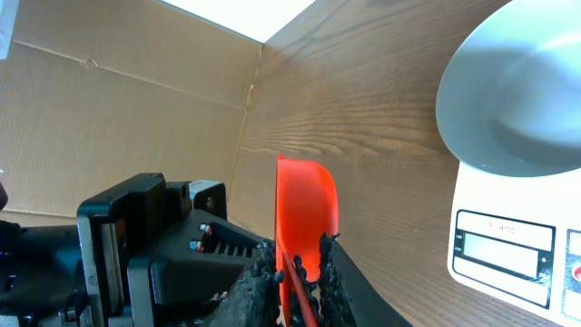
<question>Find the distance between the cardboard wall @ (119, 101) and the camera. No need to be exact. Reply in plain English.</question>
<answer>It's roughly 759 mm from the lens.</answer>
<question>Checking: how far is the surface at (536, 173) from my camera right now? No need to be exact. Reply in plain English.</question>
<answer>It's roughly 166 mm from the lens.</answer>
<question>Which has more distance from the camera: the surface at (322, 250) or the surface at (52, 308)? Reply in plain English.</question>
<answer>It would be the surface at (52, 308).</answer>
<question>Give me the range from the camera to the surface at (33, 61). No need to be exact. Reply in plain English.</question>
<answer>About 677 mm from the camera.</answer>
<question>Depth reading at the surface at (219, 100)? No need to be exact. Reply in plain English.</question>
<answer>876 mm from the camera.</answer>
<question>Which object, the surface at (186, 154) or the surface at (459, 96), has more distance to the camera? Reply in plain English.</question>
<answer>The surface at (186, 154) sits farther back.</answer>
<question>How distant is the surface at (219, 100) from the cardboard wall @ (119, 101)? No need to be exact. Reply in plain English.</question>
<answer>Around 262 mm, point to point.</answer>
